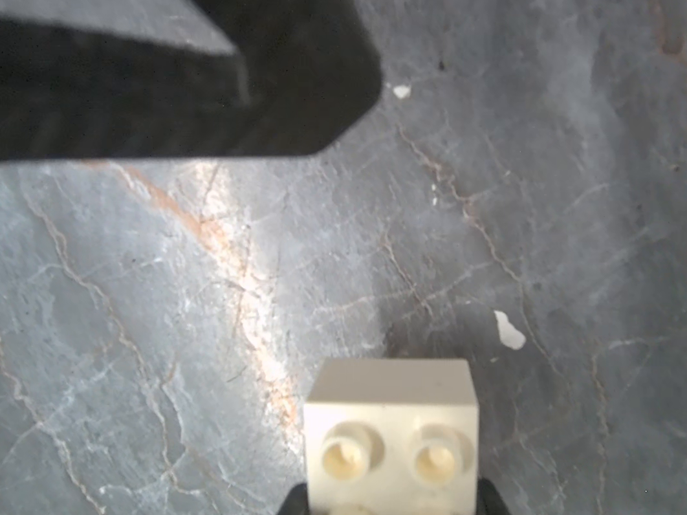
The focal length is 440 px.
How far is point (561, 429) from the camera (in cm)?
12.1
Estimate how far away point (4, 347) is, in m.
0.127
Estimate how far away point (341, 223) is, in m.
0.114
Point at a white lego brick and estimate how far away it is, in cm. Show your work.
Position in the image: (391, 415)
Endpoints: (309, 502), (475, 502)
Span in pixels = 475 - 309 = 166 px
True span: about 3.0 cm
Distance from the camera = focal length * true span / span in pixels = 440 * 3.0 / 166 = 8.0 cm
